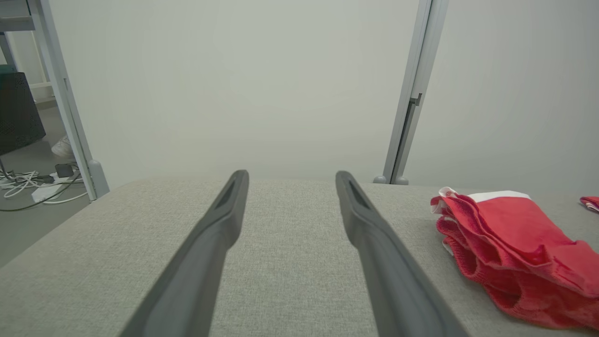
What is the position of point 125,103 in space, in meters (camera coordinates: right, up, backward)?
(-0.536, 0.180, -0.687)

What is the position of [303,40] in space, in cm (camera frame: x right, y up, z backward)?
(0.8, 31.6, -59.5)

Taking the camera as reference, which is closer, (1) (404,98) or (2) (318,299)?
(2) (318,299)

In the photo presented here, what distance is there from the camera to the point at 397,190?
41.5 centimetres

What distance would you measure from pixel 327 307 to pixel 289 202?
0.579 ft

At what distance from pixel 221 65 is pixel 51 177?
113.8 cm

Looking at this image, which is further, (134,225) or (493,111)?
(493,111)

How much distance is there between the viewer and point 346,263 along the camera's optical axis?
0.254 meters

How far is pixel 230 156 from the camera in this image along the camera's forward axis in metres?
0.745

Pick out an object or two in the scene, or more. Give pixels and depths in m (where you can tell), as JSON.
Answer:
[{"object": "garment", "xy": [509, 247], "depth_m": 0.195}, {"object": "floor", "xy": [24, 226]}]

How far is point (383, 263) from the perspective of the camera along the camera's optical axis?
0.063 metres

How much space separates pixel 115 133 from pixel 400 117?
901mm

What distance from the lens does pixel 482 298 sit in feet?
0.716

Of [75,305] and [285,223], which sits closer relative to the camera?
[75,305]

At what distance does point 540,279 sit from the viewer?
7.05 inches

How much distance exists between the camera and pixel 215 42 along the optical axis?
0.606 metres

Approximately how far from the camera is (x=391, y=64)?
0.608 meters

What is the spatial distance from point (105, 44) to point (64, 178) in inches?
34.63
